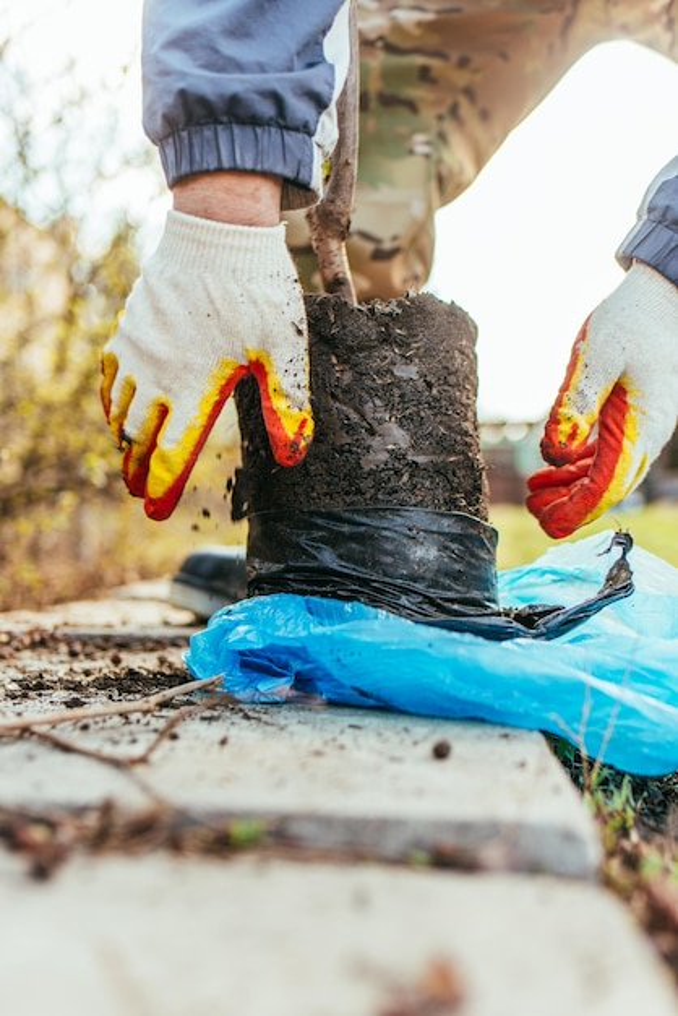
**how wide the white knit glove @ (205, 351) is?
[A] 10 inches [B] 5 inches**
B

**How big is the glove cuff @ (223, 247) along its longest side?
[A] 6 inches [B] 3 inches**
B

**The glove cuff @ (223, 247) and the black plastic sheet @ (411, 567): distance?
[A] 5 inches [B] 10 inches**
B

